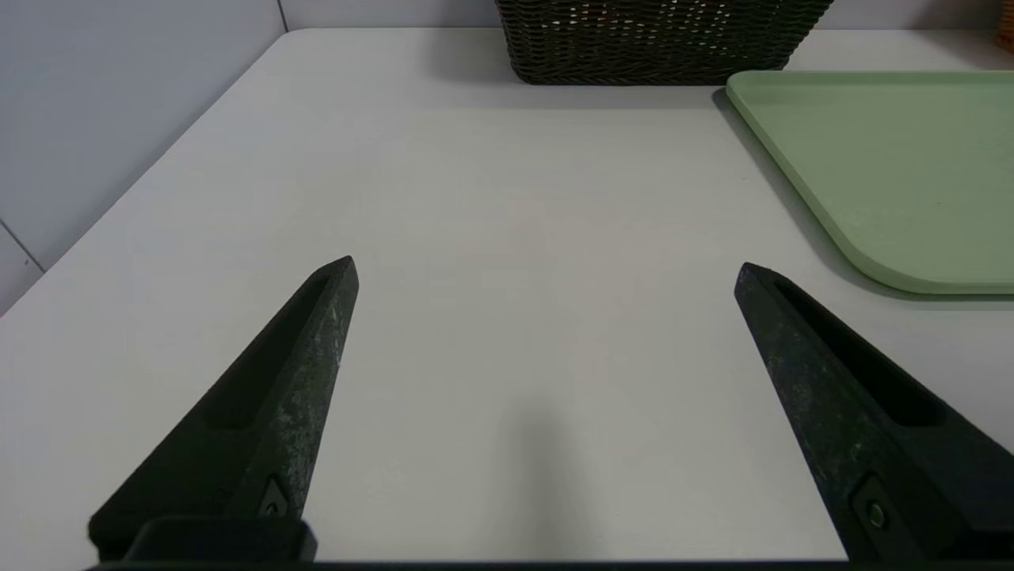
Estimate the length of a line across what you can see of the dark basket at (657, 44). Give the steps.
True span ~ 24.0 cm
Opposite edges: (506, 42), (799, 42)
Span in pixels = 799 - 506 = 293 px
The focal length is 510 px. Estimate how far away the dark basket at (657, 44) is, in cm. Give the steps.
Distance from the camera = focal length * true span / span in pixels = 510 * 24.0 / 293 = 41.8 cm
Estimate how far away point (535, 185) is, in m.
0.328
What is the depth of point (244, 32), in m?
0.483
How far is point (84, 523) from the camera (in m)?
0.174
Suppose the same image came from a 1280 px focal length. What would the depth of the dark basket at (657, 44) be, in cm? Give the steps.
Distance from the camera = focal length * true span / span in pixels = 1280 * 24.0 / 293 = 104.8 cm
